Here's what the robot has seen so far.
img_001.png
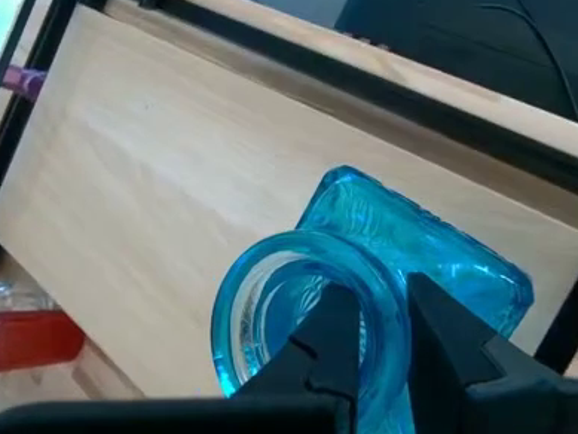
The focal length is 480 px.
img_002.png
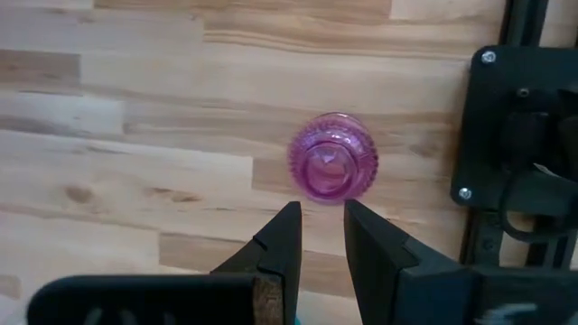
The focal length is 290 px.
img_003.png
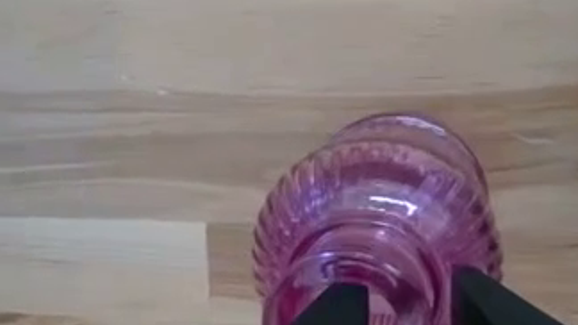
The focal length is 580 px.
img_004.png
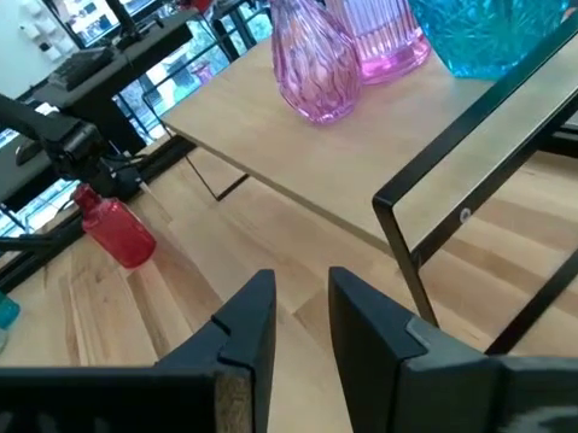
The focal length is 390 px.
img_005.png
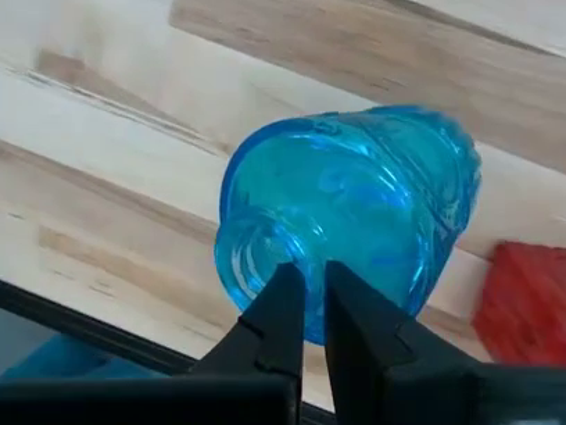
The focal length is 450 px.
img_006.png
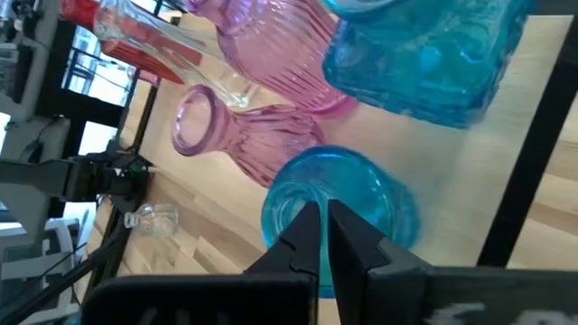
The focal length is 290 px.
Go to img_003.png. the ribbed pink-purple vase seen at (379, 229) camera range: 0.112 meters
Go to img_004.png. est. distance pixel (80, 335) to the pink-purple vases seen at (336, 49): 0.458 meters
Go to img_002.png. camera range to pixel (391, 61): 0.254 meters
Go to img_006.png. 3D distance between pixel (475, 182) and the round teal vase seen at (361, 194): 0.093 meters
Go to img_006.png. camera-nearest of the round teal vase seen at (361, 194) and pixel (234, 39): The round teal vase seen at (361, 194)
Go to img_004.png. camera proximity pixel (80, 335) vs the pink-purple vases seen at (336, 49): The pink-purple vases seen at (336, 49)
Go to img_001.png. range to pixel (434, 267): 0.115 meters
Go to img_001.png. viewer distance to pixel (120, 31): 0.356 meters
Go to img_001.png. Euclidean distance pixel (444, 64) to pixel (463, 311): 0.737 meters
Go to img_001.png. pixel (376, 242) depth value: 0.125 meters
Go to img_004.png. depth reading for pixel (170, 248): 0.539 meters
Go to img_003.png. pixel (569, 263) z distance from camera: 0.205 meters
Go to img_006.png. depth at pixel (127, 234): 0.658 meters
